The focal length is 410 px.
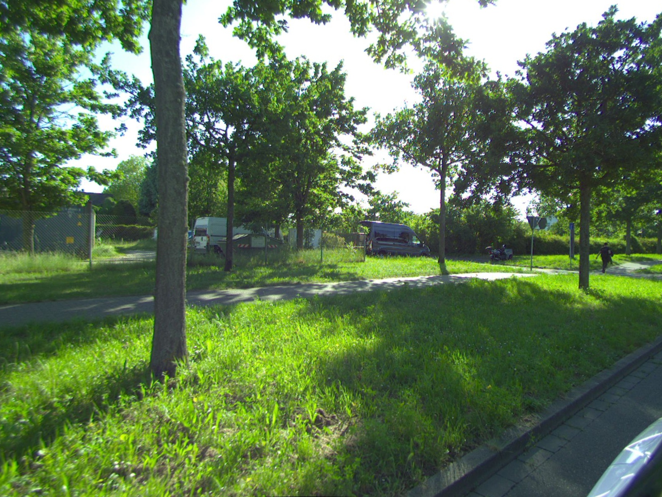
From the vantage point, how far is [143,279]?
990 cm

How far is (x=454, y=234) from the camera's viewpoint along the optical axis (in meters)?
43.7

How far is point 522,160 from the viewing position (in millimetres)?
12790

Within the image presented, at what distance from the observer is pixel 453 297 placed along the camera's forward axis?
943 cm

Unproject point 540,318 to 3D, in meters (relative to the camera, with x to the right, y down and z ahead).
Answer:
(3.67, 1.19, 7.45)

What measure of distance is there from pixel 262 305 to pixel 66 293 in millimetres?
4274

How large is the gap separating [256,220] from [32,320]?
14.0 metres

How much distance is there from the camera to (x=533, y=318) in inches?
298

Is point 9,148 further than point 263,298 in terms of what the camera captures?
Yes

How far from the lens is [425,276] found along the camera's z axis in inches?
548

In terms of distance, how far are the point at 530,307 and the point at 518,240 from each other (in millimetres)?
40214

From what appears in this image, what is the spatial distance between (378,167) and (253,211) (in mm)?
6959

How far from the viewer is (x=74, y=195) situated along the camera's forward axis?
68078 millimetres

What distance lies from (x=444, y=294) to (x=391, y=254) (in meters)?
14.2

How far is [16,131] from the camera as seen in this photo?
10717mm

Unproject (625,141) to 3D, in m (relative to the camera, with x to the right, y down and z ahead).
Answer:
(6.57, -2.29, 9.52)

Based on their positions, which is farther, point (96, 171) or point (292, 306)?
point (96, 171)

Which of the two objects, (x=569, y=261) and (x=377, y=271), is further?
(x=569, y=261)

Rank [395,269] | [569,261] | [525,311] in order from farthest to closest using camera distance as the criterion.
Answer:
[569,261], [395,269], [525,311]

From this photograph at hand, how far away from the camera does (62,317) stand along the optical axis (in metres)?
5.98

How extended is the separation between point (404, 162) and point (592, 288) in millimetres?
11230

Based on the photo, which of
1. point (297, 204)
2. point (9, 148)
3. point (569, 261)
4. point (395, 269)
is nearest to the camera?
point (9, 148)

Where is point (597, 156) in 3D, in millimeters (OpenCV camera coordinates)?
(5729, -1910, 9168)
